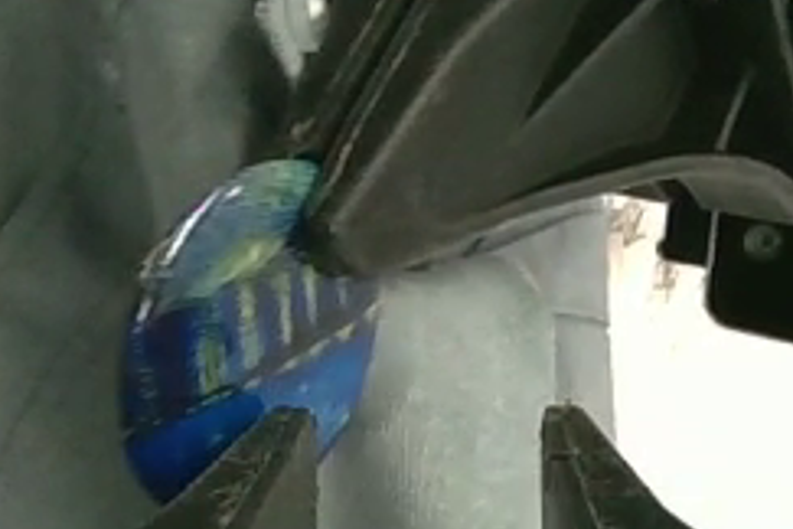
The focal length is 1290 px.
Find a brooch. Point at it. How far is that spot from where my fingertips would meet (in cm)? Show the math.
Where the fingertips would meet: pixel (423, 441), depth ≈ 14.9 cm
Brooch: pixel (239, 347), depth ≈ 14.1 cm
Forward = object depth - fingertip depth = 14.1 - 14.9 = -0.8 cm
Right of the fingertips ≈ -2.0 cm
Down from the fingertips ≈ -1.1 cm
Total distance = sqrt(forward^2 + right^2 + down^2) = sqrt((-0.8)^2 + (-2.0)^2 + (-1.1)^2) = 2.4 cm
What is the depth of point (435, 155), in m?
0.15
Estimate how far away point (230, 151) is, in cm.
18.3
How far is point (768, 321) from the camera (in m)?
0.28
